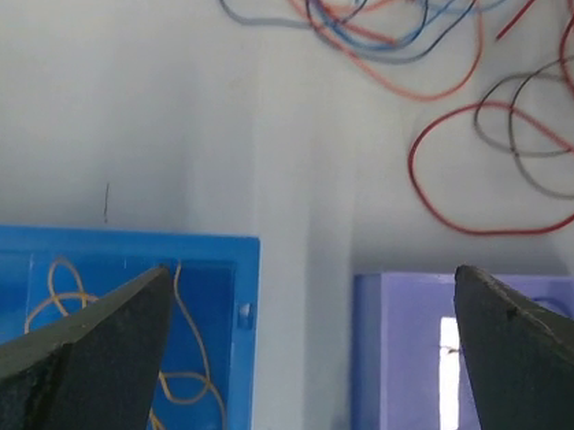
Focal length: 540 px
I'm wondering how far the spot at pixel <385, 154> is from the spot at pixel <123, 115>. I need it in inches. Answer in JSON.
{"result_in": 7}
I'm wondering how far the spot at pixel <130, 303> is from the spot at pixel <265, 11>. I need it in inches. Answer in JSON.
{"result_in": 12}
I'm wondering how far the spot at pixel <374, 245> is from the spot at pixel <439, 397>. I need it in inches. Answer in JSON.
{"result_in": 4}
Which would the camera see as farther away: the spot at pixel <130, 303> or the spot at pixel <265, 11>? Answer in JSON.
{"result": "spot at pixel <265, 11>"}
Compute the depth of the spot at pixel <385, 154> in camera coordinates. I need it in inches. Answer in JSON.
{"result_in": 15}
How far away does the spot at pixel <339, 418> sit from the point where this was shot? I need it in inches. Answer in JSON.
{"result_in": 14}
How far does the spot at pixel <374, 245> lie from the point of view of this shot? I need it in inches. Answer in JSON.
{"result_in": 14}
